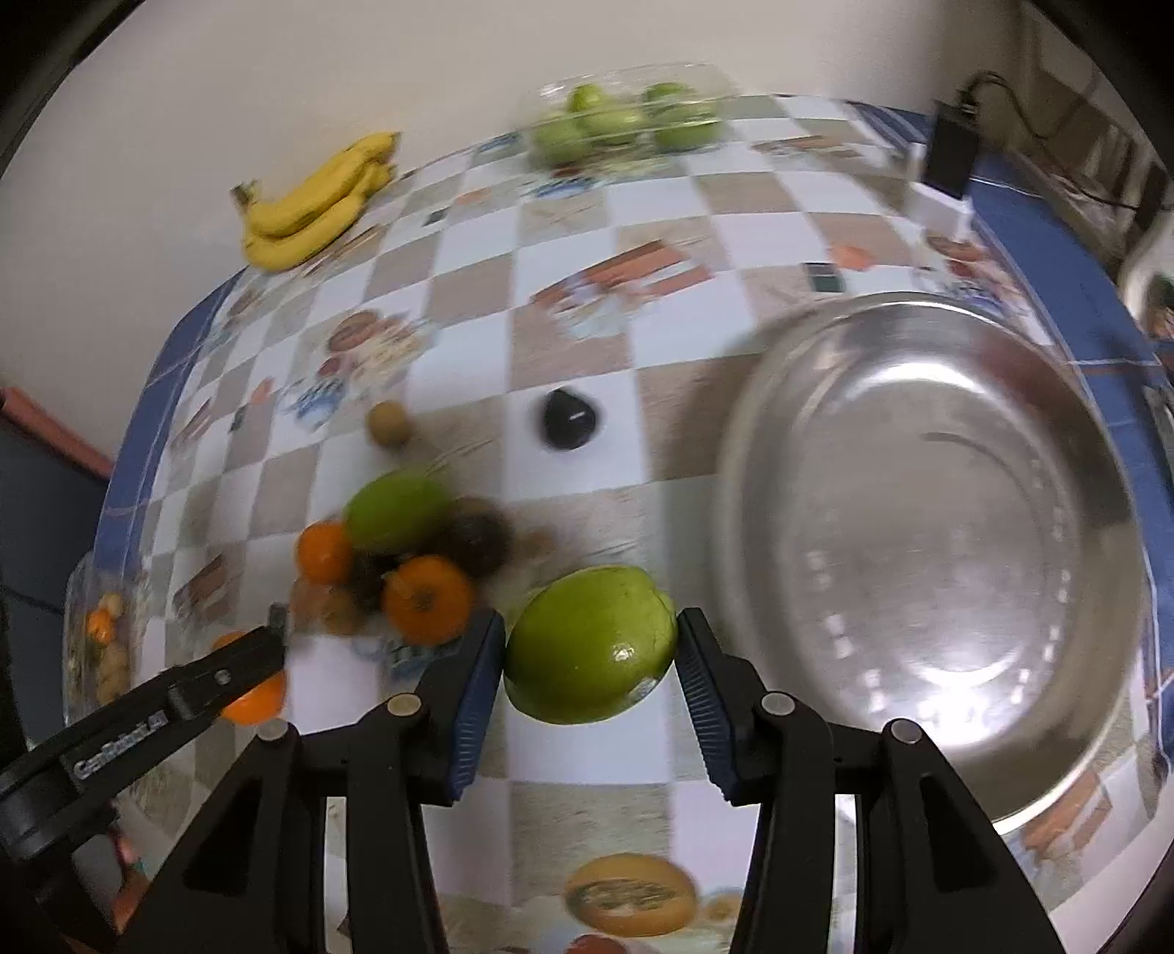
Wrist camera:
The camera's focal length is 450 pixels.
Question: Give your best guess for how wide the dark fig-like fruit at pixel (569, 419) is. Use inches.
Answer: My estimate is 1.1in.

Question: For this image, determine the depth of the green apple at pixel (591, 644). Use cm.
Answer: It's 10.1cm away.

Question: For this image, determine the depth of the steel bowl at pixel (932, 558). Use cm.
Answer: The camera is 14.9cm from the steel bowl at pixel (932, 558).

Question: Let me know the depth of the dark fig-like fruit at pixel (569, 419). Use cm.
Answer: Maybe 19.3cm.

